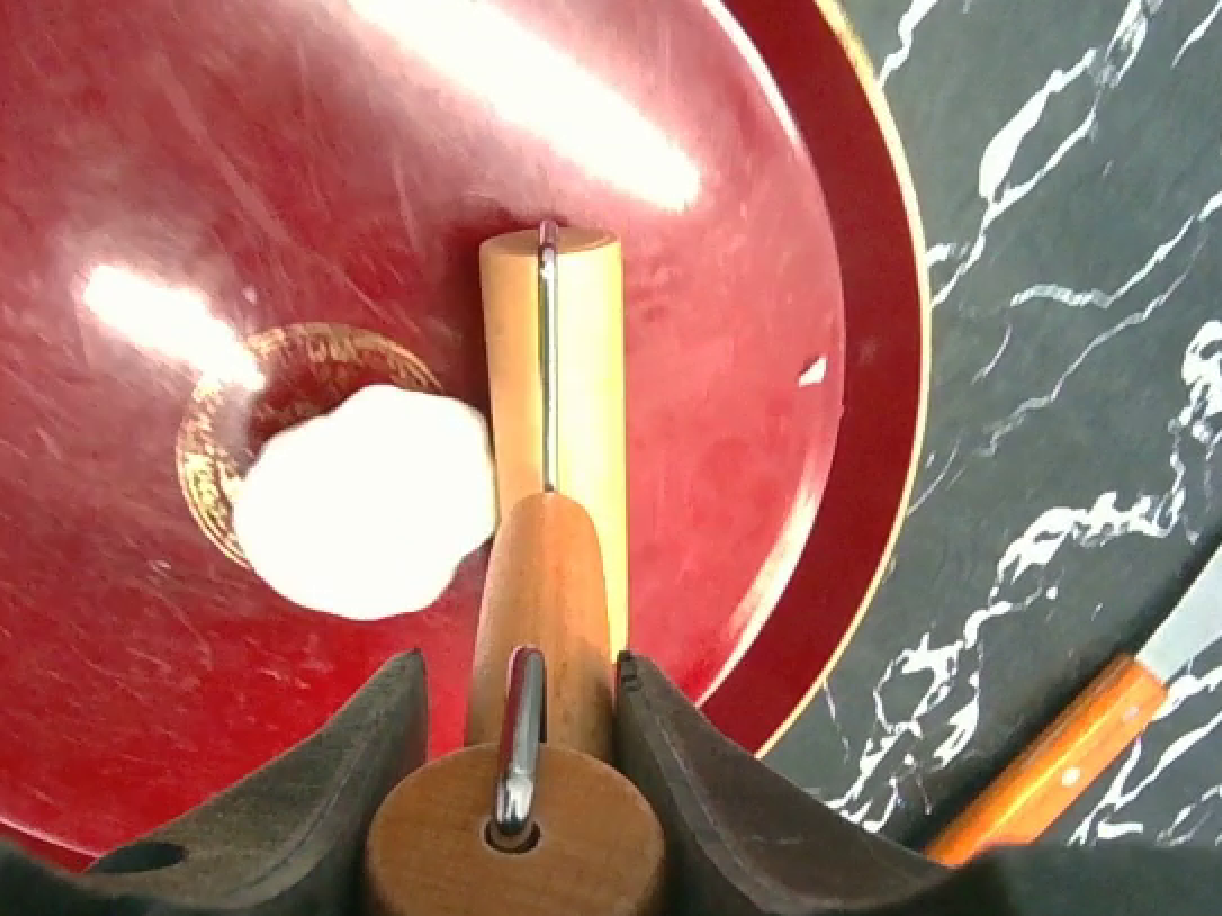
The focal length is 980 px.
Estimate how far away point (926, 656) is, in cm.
32.4
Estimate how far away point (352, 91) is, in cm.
21.0
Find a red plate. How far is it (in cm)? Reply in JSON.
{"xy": [10, 246], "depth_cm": 20.9}
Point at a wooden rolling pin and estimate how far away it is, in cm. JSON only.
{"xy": [514, 842], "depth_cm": 9.3}
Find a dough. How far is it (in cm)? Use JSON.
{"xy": [367, 489], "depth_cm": 22.4}
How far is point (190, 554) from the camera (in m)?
0.249
